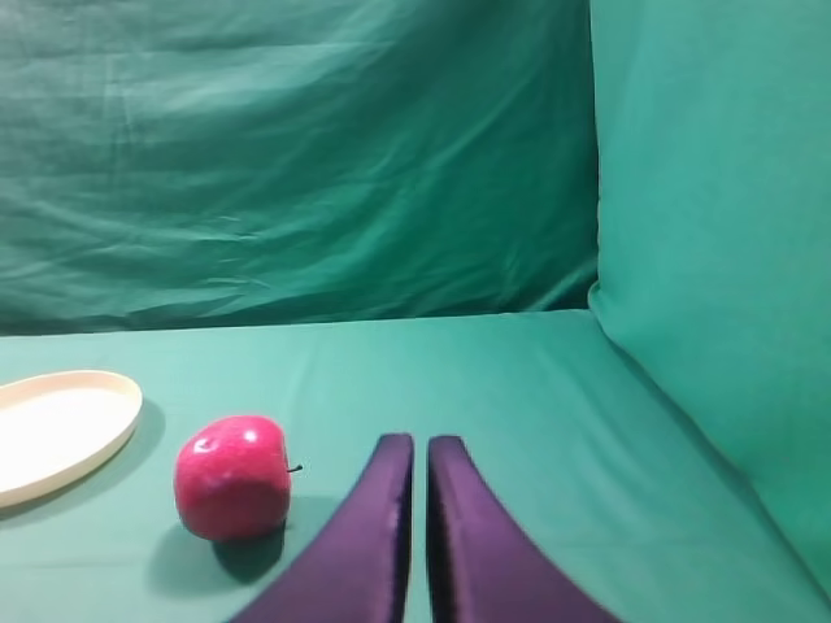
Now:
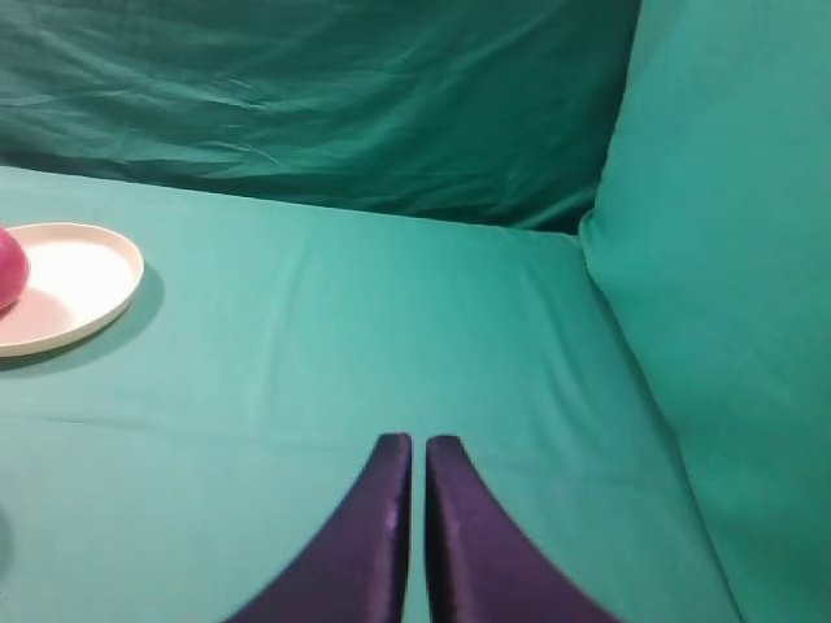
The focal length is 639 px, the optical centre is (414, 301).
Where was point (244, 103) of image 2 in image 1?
[235, 236]
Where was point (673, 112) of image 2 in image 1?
[651, 149]
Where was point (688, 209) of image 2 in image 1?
[691, 229]
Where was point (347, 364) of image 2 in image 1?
[365, 463]
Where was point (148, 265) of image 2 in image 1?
[147, 399]
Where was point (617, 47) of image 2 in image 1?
[583, 120]
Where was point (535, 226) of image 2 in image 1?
[543, 308]
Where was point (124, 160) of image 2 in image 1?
[123, 313]
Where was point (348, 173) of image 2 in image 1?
[346, 287]
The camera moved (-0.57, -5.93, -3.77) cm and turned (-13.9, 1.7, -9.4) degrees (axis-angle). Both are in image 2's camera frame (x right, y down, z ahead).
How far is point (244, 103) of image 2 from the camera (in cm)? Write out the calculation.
In image 1: (235, 236)
Lens distortion: small
Without the rotation = (235, 236) rotated by (13.9, -1.7, 9.4) degrees = (230, 38)
Parallax in y = 38 - 103 = -65 px
Pixels from centre = 38 - 301 = -263 px
Depth = (focal length * move down - pixels from centre * move ahead) / parallax = (639 * (-5.93) - (-263) * (-3.77)) / (-65) = (-3789.27 - 991.51) / (-65) = -4780.78 / (-65) = 73.6 cm
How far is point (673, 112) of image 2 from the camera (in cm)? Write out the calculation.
In image 1: (651, 149)
Lens distortion: small
Without the rotation = (651, 149) rotated by (13.9, -1.7, 9.4) degrees = (685, 20)
Parallax in y = 20 - 112 = -92 px
Pixels from centre = 20 - 301 = -281 px
Depth = (focal length * move down - pixels from centre * move ahead) / parallax = (639 * (-5.93) - (-281) * (-3.77)) / (-92) = (-3789.27 - 1059.37) / (-92) = -4848.64 / (-92) = 52.7 cm
